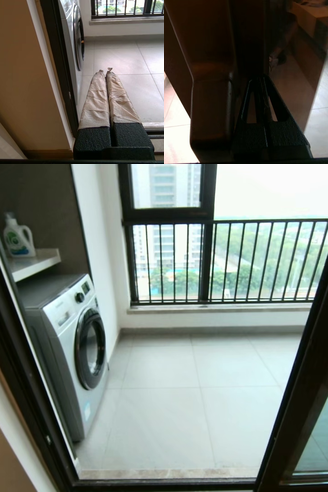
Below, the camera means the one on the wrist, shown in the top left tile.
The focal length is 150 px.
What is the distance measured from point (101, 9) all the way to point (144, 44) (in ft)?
2.52

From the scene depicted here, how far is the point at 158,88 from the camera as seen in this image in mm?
1357

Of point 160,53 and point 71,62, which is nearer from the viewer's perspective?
point 71,62

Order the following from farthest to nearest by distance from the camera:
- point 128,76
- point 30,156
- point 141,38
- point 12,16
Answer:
point 141,38
point 128,76
point 30,156
point 12,16

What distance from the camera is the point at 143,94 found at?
131.6cm

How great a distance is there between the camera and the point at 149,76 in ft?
4.92

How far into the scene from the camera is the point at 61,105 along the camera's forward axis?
701 mm

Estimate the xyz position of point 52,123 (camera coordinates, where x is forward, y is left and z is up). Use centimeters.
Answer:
(71.4, 14.0, -19.8)

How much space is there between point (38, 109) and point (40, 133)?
198 mm

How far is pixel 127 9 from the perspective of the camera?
205.1cm

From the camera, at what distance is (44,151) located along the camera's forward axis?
0.90m

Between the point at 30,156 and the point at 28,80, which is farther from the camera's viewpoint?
the point at 30,156

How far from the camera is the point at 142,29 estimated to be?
2.08 m

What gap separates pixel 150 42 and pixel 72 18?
60.04 inches

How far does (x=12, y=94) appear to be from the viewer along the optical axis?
598 millimetres

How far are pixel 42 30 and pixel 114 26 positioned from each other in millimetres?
1792

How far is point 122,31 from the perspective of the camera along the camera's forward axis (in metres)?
2.11

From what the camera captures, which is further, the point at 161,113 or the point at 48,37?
the point at 161,113

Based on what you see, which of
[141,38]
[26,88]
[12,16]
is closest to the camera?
[12,16]

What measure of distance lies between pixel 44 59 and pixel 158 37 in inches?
83.61

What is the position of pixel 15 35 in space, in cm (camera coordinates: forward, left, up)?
(44.3, 19.2, 13.3)

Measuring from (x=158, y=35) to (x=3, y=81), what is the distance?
2.19 metres

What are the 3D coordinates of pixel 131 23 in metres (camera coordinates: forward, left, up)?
(2.032, -0.693, 0.813)
